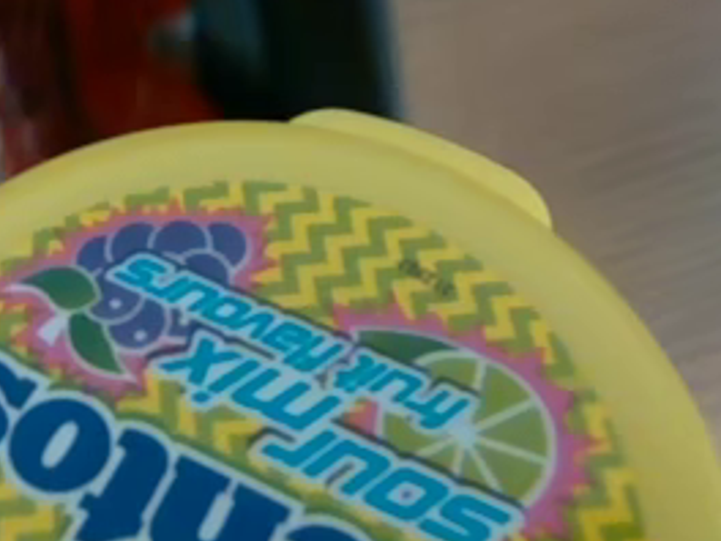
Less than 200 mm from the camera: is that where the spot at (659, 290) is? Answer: Nope.
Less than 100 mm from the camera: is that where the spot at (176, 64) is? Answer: Nope.
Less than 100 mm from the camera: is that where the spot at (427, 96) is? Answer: Nope.
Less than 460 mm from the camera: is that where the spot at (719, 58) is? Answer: Yep.
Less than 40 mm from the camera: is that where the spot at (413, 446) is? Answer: Nope.
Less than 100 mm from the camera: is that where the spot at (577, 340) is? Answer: Yep.
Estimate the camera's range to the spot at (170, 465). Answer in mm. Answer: 59 mm.
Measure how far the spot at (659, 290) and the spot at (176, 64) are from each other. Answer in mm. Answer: 149 mm.
